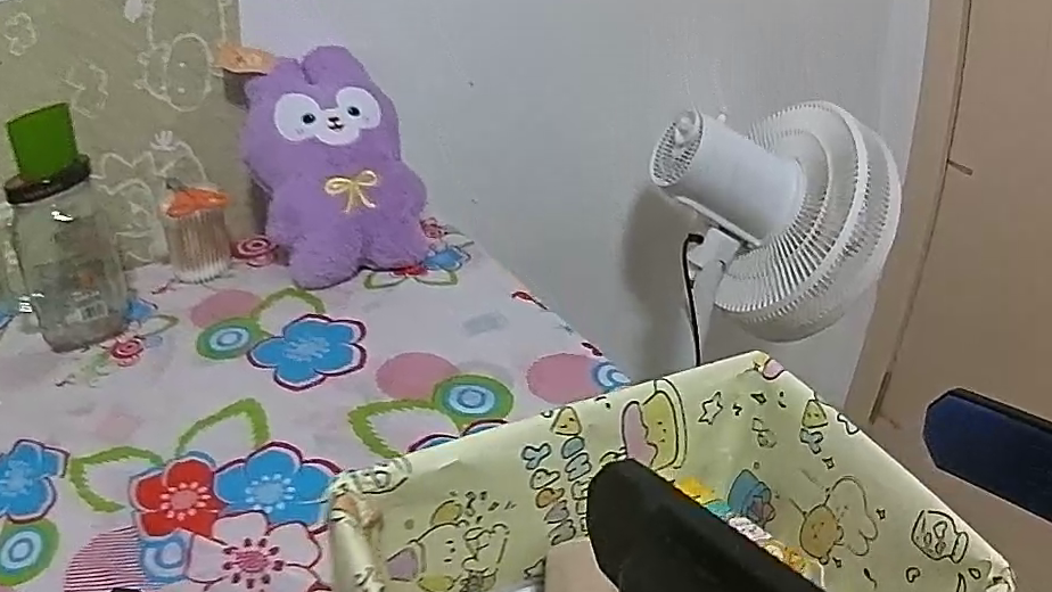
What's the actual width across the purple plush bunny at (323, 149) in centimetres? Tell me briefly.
Width-wise, the purple plush bunny at (323, 149) comes in at 11.9 centimeters.

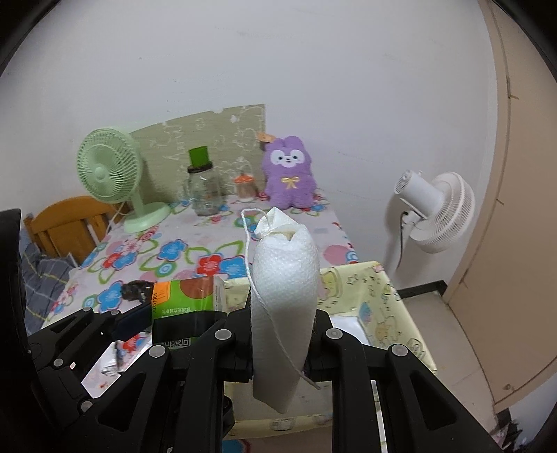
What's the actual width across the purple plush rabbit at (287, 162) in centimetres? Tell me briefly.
Width-wise, the purple plush rabbit at (287, 162) comes in at 12.0 centimeters.

